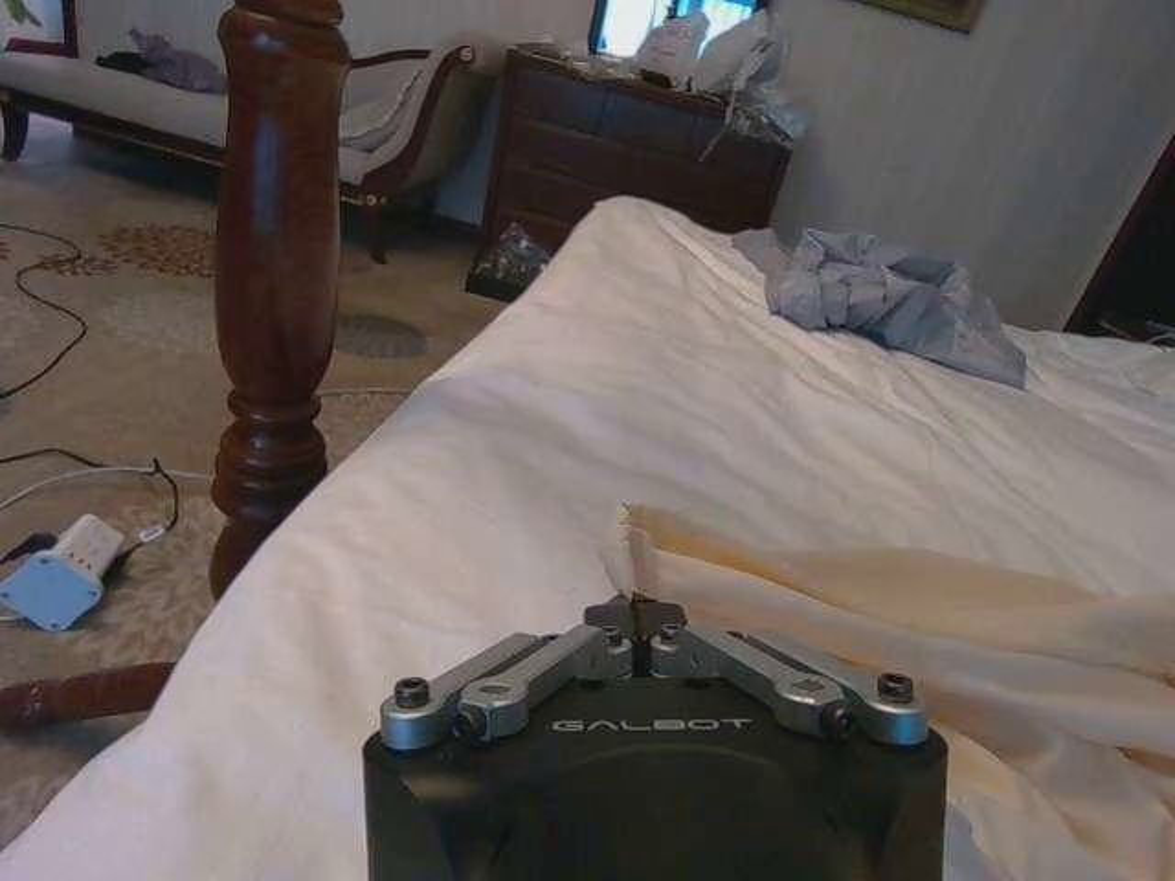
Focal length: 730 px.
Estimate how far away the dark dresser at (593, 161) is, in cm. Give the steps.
Actual span ≈ 114.1 cm
Opposite edges: (495, 147), (777, 189)
Span in the image = sqrt((777 - 495)^2 + (189 - 147)^2) = 285 px
Depth = focal length * actual span / span in the image = 730 * 114.1 / 285 = 292.3 cm
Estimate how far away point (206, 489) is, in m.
1.367
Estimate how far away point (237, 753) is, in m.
0.241
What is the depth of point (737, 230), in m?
2.951
